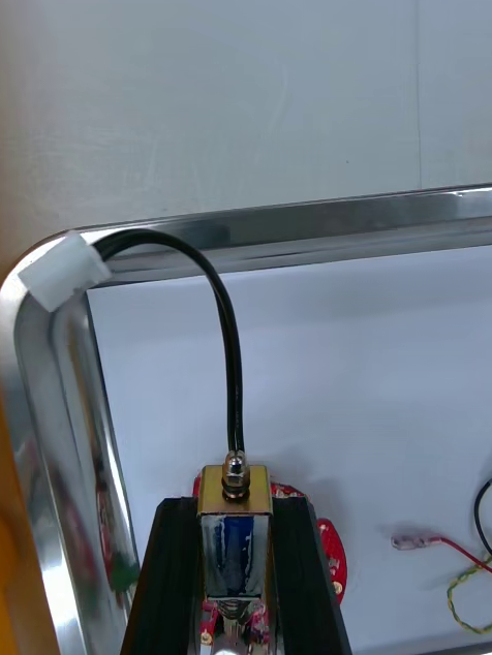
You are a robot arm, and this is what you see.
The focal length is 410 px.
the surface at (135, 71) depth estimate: 149 mm
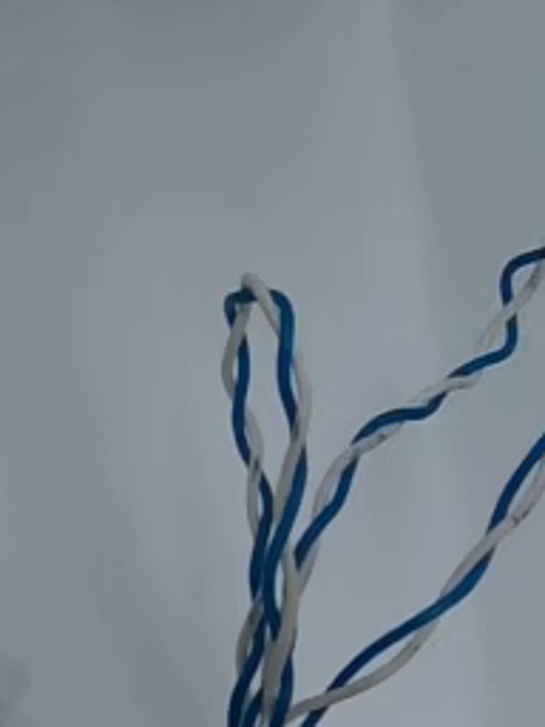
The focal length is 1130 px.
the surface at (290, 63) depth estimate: 160 mm
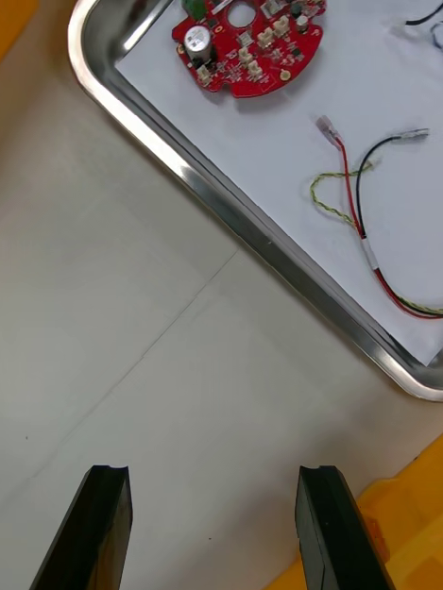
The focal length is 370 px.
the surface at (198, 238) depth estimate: 261 mm
